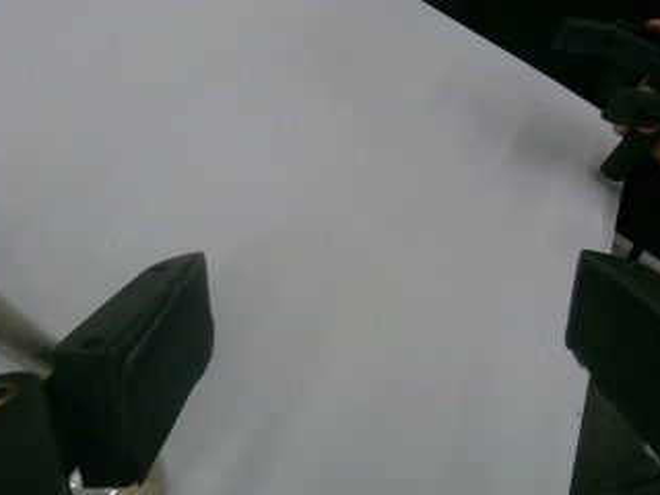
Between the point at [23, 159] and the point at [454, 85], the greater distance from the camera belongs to the point at [454, 85].
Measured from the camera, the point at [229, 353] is 206 mm away.
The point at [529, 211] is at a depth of 349 mm.
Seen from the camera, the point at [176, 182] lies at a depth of 255 mm.
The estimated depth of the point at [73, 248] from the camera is 212 mm.
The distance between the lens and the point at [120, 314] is 70 mm.
